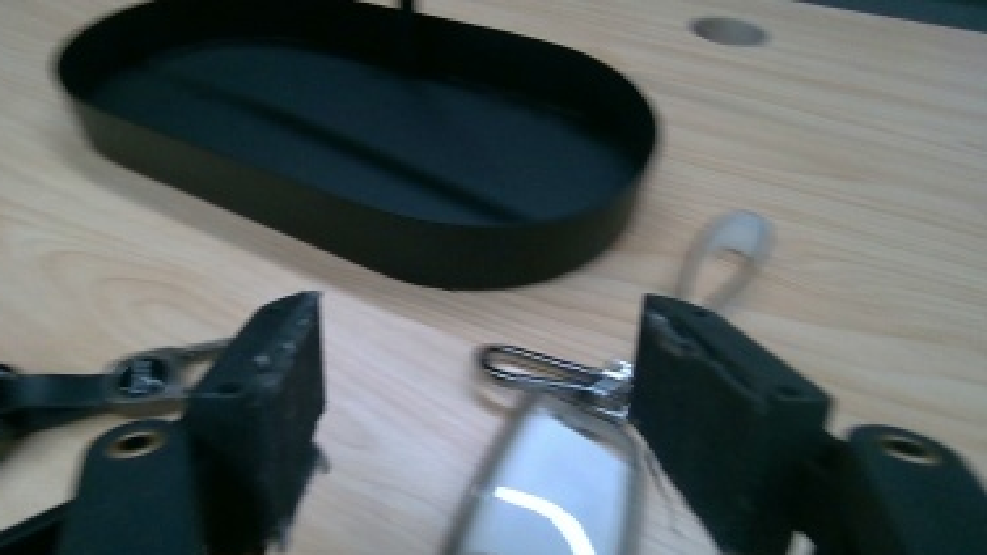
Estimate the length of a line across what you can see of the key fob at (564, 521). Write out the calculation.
Physical size ≈ 4.2 cm
Opposite edges: (464, 503), (633, 534)
Size in pixels = √((633 − 464)² + (534 − 503)²) = 172 px
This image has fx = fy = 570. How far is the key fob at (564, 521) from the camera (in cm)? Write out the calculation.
Depth = focal length × physical size / size in pixels = 570 × 4.2 / 172 = 13.9 cm
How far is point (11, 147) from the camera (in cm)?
27.1
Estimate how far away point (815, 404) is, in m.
0.066
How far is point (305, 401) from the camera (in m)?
0.086
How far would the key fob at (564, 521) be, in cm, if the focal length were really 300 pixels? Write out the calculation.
Depth = focal length × physical size / size in pixels = 300 × 4.2 / 172 = 7.3 cm
